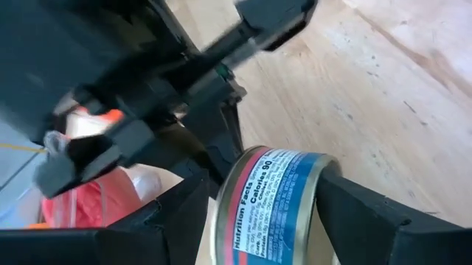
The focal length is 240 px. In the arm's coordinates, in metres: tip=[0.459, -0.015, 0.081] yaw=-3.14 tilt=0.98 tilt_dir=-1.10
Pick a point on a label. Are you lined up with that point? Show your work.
Label: pixel (259, 199)
Spot straight below the gripper: (260, 176)
Offset right in the image ≈ 0.002 m
Offset up in the image ≈ -0.011 m
Image right, in the arm's axes = (cos(yaw), sin(yaw)) = (cos(-3.14), sin(-3.14)) = (-1.000, -0.002)
Image up, in the arm's axes = (-sin(yaw), cos(yaw)) = (0.002, -1.000)
Move = offset right × image right + offset up × image up = 0.002 × (-1.000, -0.002) + (-0.011) × (0.002, -1.000) = (-0.002, 0.011) m
Target = tip + move = (0.459, -0.015) + (-0.002, 0.011) = (0.457, -0.004) m
Distance to move = √((-0.002)² + 0.011²) = 0.011 m
Lined up (within 0.02 m)? 0.011 < 0.02, so yes
